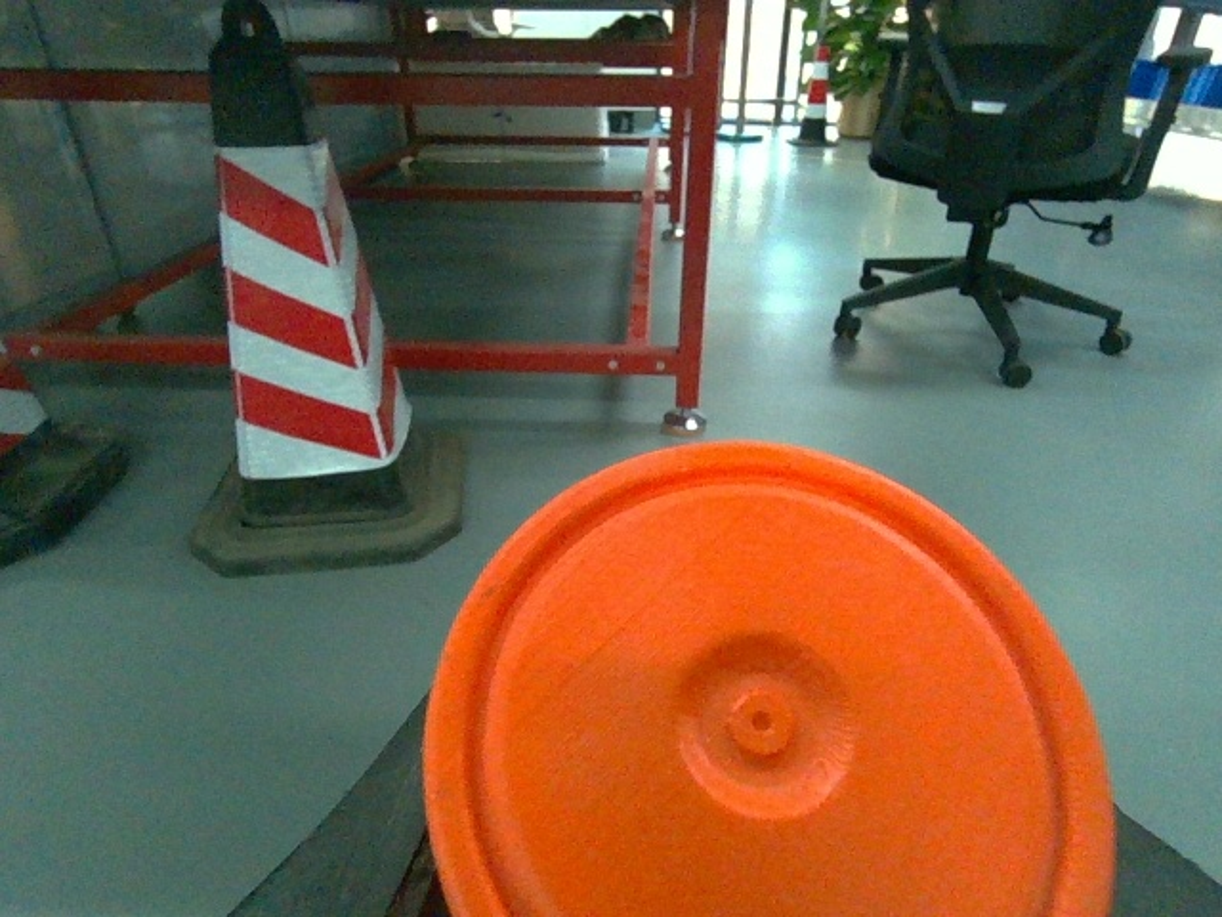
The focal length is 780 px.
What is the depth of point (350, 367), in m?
1.007
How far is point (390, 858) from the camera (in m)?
0.070
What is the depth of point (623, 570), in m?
0.065
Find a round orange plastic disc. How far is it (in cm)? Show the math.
Pixel: (745, 686)
Edge pixels: (436, 680), (1075, 680)
Span in pixels = 1075 - 436 = 639 px
Actual span: about 5.3 cm
Distance = focal length * actual span / span in pixels = 780 * 5.3 / 639 = 6.5 cm
